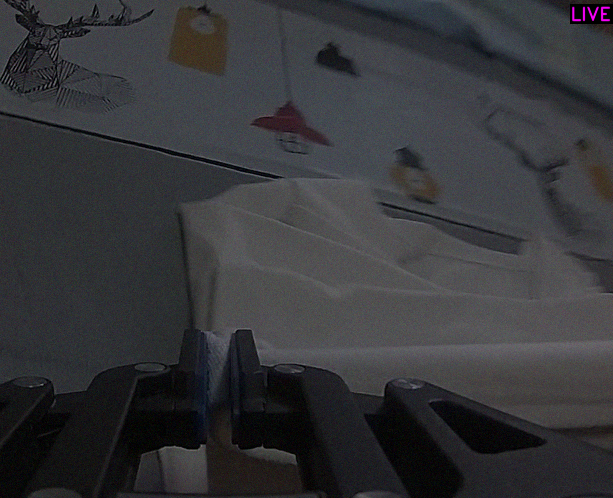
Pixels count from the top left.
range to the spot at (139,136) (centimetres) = 43.9
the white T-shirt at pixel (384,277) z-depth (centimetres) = 42.7
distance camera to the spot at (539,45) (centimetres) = 98.3
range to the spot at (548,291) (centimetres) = 53.1
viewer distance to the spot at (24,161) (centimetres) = 37.5
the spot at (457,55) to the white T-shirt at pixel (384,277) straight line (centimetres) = 52.7
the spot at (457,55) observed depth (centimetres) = 80.6
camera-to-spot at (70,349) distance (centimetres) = 31.4
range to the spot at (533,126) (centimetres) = 76.6
